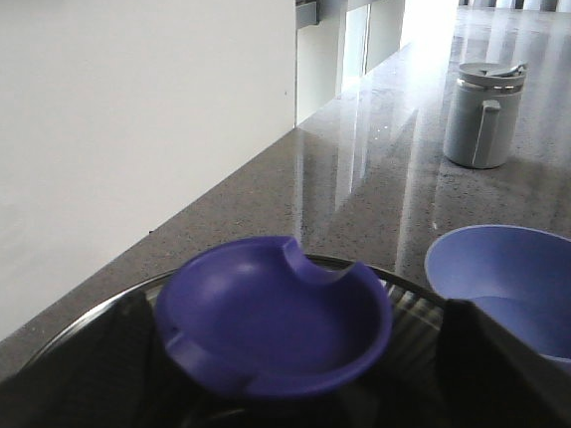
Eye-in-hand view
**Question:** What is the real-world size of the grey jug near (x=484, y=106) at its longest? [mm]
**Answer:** 138 mm

